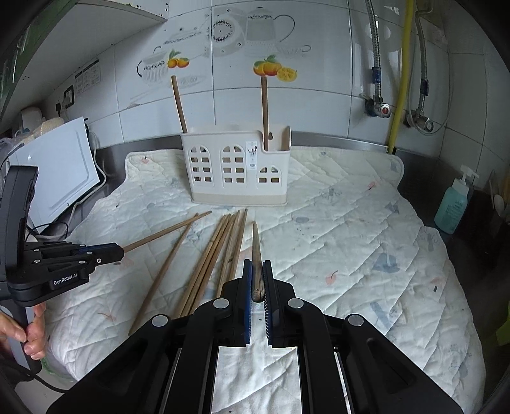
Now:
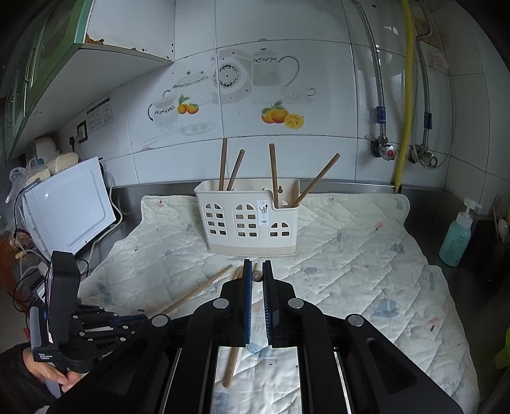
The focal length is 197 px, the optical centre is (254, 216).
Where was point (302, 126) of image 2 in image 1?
[295, 79]
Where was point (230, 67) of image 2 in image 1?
[224, 23]
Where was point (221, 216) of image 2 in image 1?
[206, 160]
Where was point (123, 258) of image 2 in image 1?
[104, 214]
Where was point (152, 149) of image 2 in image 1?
[139, 105]
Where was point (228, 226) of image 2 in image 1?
[213, 171]
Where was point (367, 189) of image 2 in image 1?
[361, 147]
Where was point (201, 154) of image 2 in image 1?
[189, 107]
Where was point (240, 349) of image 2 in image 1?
hidden
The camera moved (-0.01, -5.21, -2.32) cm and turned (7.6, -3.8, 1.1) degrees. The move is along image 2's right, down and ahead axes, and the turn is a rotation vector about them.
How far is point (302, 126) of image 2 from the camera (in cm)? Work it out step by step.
Same point in image 1: (295, 79)
Lens distortion: too large to triangulate
Depth by eye ≈ 41.6 cm
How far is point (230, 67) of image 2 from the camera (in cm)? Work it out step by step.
Same point in image 1: (224, 23)
Lens distortion: too large to triangulate
Depth by eye ≈ 37.2 cm
